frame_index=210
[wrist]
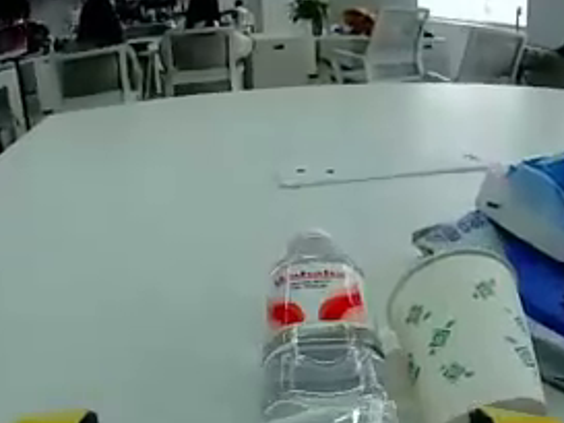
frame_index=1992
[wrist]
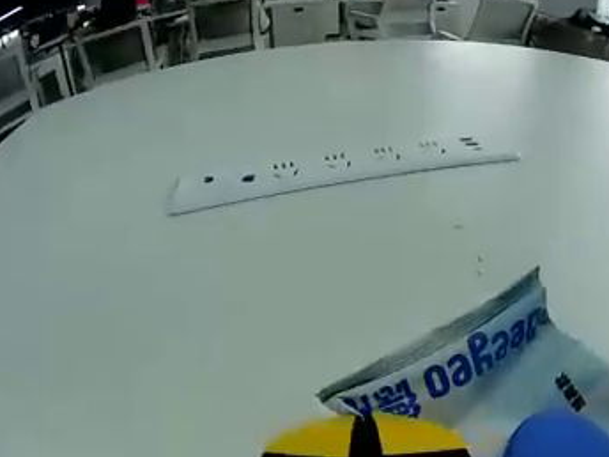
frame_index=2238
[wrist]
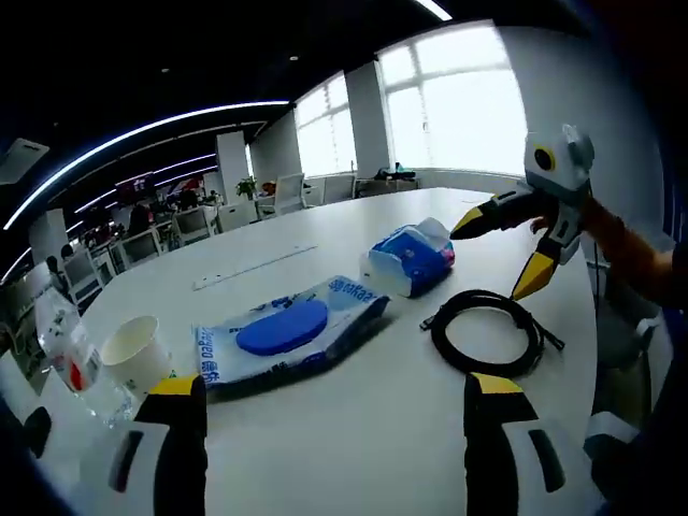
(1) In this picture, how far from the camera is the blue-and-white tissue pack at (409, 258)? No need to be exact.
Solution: The camera sees the blue-and-white tissue pack at (409, 258) at a depth of 30 centimeters.
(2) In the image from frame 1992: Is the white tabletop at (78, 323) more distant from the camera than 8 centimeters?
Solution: yes
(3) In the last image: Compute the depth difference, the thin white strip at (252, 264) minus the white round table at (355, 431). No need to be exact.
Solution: The depth of the thin white strip at (252, 264) exceeds that of the white round table at (355, 431) by 34 centimeters.
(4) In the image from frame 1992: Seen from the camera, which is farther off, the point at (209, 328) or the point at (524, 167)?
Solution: As for the point at (209, 328) and the point at (524, 167), the farther away is the point at (524, 167).
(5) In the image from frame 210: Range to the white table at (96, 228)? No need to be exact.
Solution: In camera coordinates, the white table at (96, 228) has a depth of 40 centimeters.
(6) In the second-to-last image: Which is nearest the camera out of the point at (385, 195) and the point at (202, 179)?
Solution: Weighing the point at (385, 195) against the point at (202, 179) for camera distance, the nearer is the point at (385, 195).
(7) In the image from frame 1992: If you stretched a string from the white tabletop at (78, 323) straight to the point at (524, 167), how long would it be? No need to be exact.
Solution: A straight line from the white tabletop at (78, 323) to the point at (524, 167) would be 35 centimeters long.
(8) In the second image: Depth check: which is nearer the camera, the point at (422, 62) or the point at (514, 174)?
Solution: Between the point at (422, 62) and the point at (514, 174), the one that comes first in depth is the point at (514, 174).
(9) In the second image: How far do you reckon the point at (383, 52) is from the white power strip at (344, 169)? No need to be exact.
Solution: The white power strip at (344, 169) lies at a distance from the point at (383, 52) of about 48 centimeters.
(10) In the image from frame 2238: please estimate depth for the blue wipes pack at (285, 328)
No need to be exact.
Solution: The estimated depth of the blue wipes pack at (285, 328) from the camera is 23 centimeters.
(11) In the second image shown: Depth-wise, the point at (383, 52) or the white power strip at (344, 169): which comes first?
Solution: In the comparison between the point at (383, 52) and the white power strip at (344, 169), the closer to the camera is the white power strip at (344, 169).
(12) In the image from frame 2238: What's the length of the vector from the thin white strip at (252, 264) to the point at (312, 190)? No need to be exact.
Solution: Taking depth into account, the thin white strip at (252, 264) and the point at (312, 190) are 262 centimeters apart.
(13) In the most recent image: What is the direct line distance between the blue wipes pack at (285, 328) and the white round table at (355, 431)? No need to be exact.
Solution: The distance separating the blue wipes pack at (285, 328) and the white round table at (355, 431) is roughly 13 centimeters.
